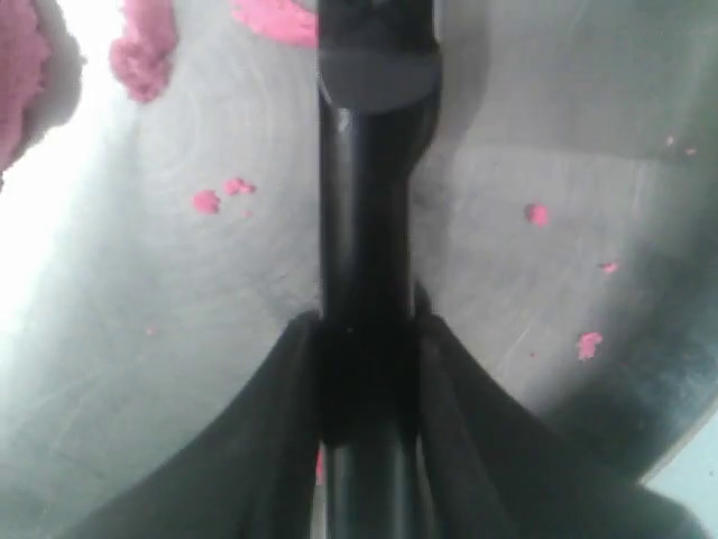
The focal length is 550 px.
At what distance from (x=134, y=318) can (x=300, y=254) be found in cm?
3.7

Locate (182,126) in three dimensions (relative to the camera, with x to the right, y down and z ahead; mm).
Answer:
(-33, -22, 103)

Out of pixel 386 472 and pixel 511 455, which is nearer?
pixel 511 455

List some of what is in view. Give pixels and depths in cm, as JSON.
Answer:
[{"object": "knife", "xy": [376, 202], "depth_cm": 10.0}]

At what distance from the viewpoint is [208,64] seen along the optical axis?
3.95 inches

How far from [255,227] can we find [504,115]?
0.055 meters

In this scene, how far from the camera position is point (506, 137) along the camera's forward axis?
11.4cm

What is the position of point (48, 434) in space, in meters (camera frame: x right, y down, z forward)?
(-0.067, 0.041, 0.121)

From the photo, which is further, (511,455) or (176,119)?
(176,119)

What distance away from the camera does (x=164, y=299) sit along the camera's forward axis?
0.372 ft

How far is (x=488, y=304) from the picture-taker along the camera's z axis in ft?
0.408

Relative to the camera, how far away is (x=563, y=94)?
0.112 m

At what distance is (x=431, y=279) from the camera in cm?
12.1

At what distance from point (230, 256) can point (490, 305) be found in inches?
2.29

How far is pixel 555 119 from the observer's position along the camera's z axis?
0.113 m

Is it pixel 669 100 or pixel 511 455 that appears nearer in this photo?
pixel 511 455

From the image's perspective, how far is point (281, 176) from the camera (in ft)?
0.350

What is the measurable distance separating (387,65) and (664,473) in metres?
0.128
